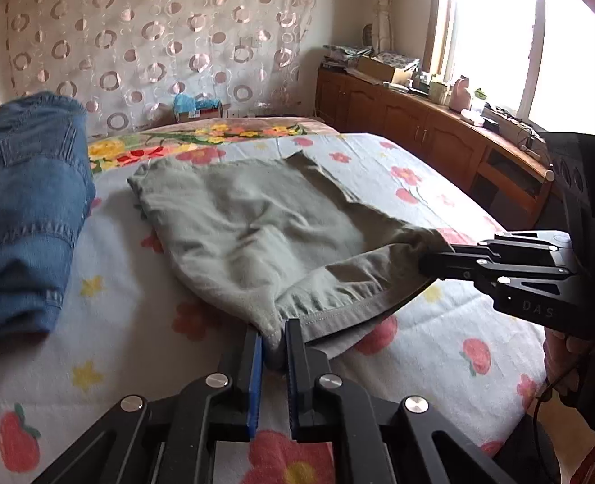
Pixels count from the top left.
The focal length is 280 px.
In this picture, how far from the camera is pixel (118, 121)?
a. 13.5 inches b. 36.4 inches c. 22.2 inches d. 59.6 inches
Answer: d
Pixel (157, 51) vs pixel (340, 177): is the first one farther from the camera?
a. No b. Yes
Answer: b
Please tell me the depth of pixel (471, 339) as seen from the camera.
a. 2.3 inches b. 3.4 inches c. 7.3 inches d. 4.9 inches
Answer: c
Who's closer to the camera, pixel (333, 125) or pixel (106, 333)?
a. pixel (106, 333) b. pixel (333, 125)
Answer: a
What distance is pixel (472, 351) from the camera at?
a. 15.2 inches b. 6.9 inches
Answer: b
